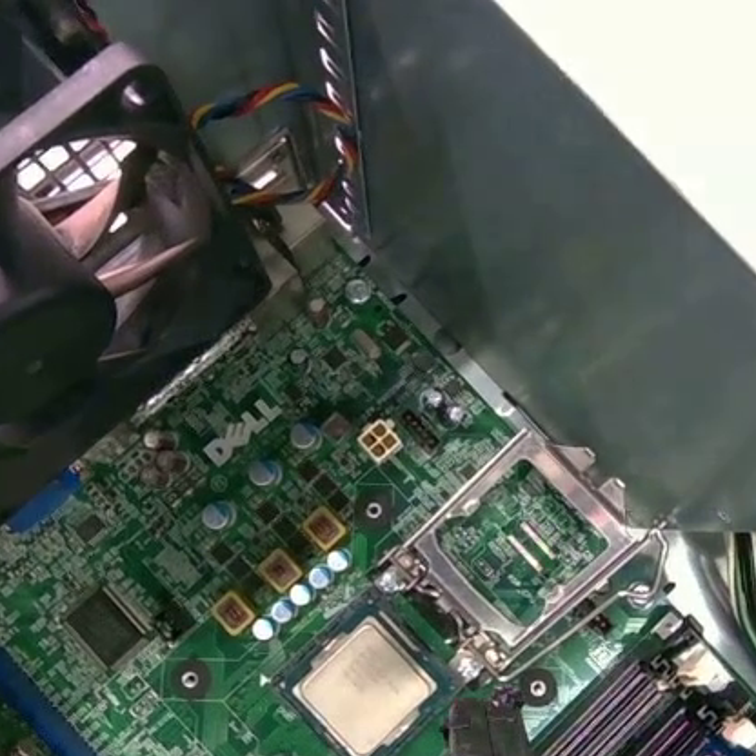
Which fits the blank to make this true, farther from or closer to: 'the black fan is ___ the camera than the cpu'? closer to
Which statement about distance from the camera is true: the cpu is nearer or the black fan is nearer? the black fan is nearer
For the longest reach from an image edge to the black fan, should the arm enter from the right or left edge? right
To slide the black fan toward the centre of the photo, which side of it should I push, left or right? left
